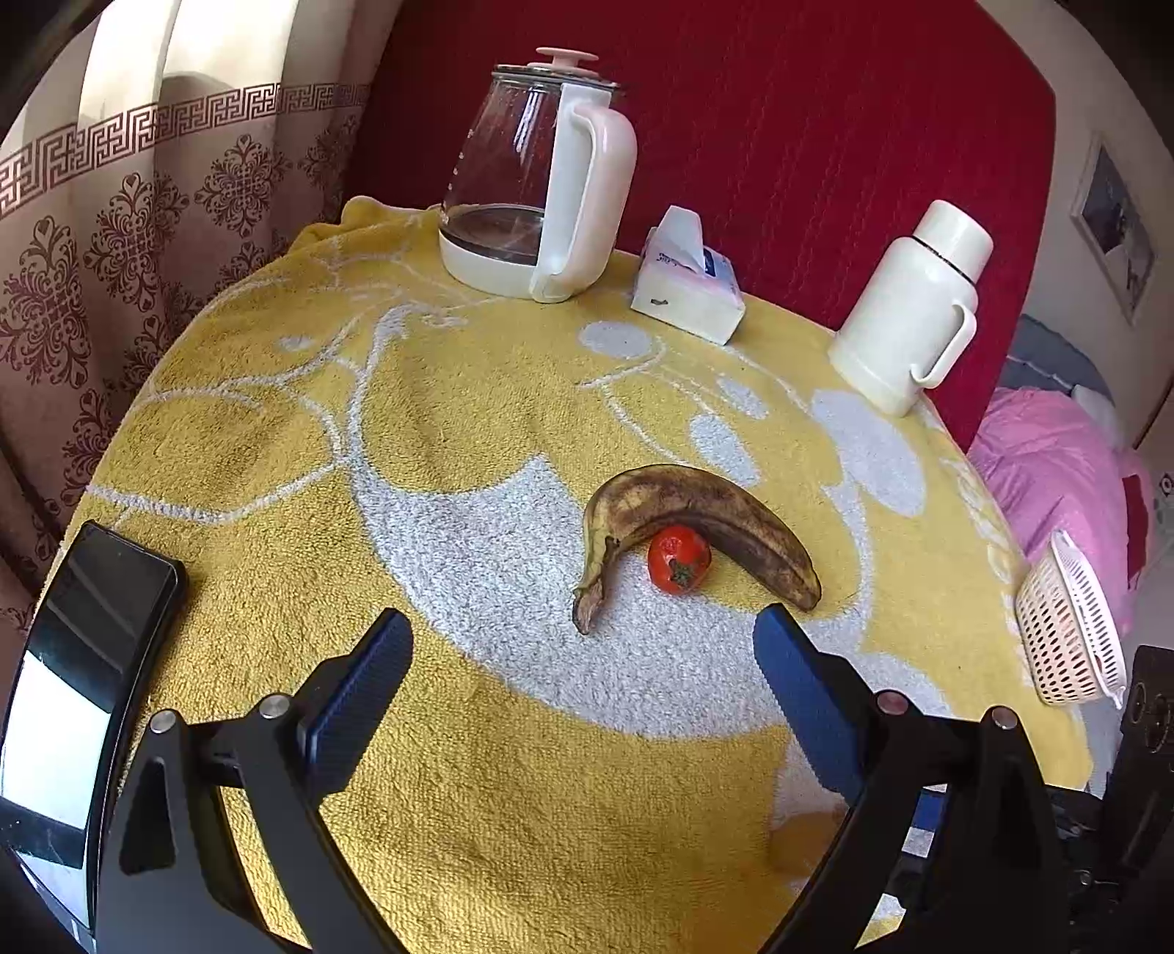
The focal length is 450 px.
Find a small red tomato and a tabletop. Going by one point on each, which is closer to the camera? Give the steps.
Small red tomato: pixel (679, 562), depth ≈ 17.4 cm
Tabletop: pixel (456, 800), depth ≈ 11.0 cm
Depths: 11.0 < 17.4
Closer: tabletop
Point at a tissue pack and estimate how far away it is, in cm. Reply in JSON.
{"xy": [690, 287], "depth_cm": 33.8}
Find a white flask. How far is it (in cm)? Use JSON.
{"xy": [910, 309], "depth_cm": 33.9}
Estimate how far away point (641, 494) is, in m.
0.191
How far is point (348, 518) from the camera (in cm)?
16.4
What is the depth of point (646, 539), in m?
0.202
